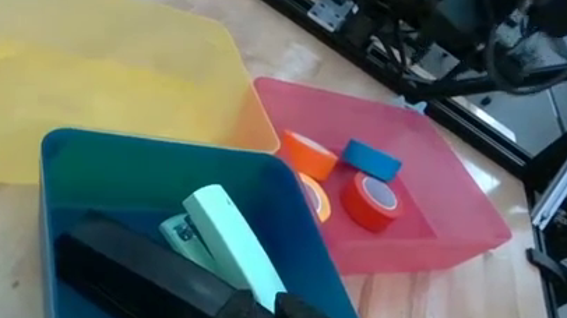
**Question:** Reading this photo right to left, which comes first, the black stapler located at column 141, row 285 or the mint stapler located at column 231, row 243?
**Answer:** the mint stapler

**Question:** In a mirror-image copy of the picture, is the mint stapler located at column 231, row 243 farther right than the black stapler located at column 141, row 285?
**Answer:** no

